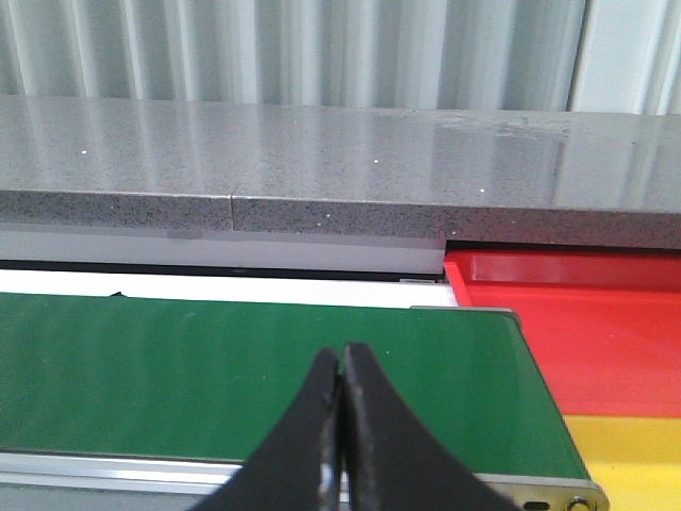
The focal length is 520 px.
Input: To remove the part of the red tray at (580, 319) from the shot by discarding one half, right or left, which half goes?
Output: right
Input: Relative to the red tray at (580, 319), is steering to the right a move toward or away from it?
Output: toward
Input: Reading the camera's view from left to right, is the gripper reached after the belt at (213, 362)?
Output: yes
